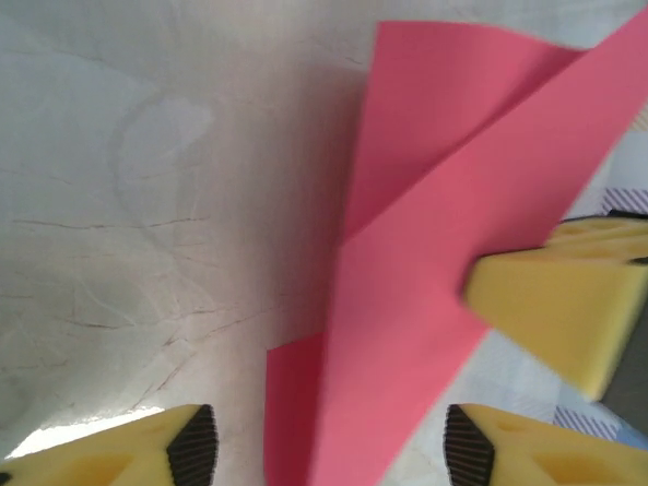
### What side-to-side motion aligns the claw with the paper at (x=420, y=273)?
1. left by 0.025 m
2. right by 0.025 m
2.

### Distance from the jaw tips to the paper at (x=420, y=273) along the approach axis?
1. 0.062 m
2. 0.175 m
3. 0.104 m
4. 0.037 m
4.

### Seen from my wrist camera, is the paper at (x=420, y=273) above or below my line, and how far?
Up by 0.018 m.

